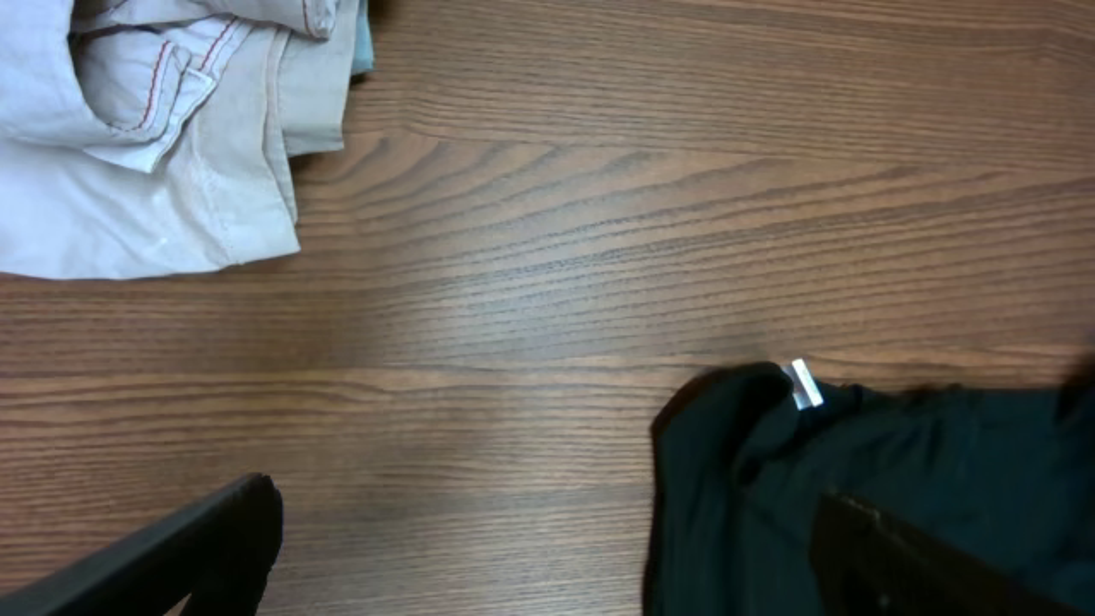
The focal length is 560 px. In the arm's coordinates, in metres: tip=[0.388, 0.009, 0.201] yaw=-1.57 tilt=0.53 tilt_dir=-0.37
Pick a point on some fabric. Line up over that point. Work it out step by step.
Fabric: at (967, 459)
Spot straight below the gripper: (466, 385)
Error right in the image ≈ 0.324 m
Error up in the image ≈ -0.053 m
Image right, in the arm's axes = (cos(yaw), sin(yaw)) = (cos(-1.57), sin(-1.57)) = (0.001, -1.000)
Image up, in the arm's axes = (-sin(yaw), cos(yaw)) = (1.000, 0.001)
Move = error right × image right + error up × image up = 0.324 × (0.001, -1.000) + (-0.053) × (1.000, 0.001) = (-0.053, -0.324) m
New position = tip + move = (0.388, 0.009) + (-0.053, -0.324) = (0.335, -0.315) m
Length of the move = √((-0.053)² + (-0.324)²) = 0.328 m
Lined up already (within 0.02 m)? 0.328 ≥ 0.02, so no
